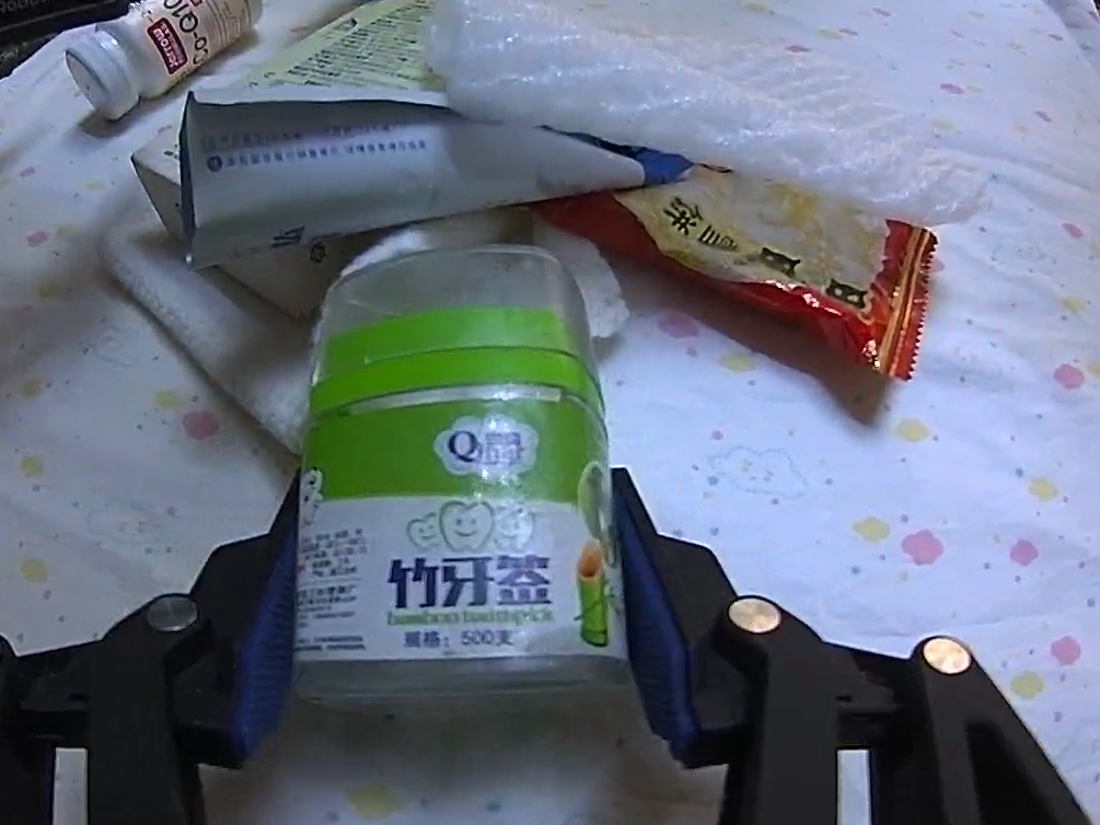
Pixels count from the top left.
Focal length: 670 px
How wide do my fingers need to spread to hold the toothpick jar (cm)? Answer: It's about 4.5 cm across.
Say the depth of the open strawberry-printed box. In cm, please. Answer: I'd need a view that shows the open strawberry-printed box, and this one doesn't.
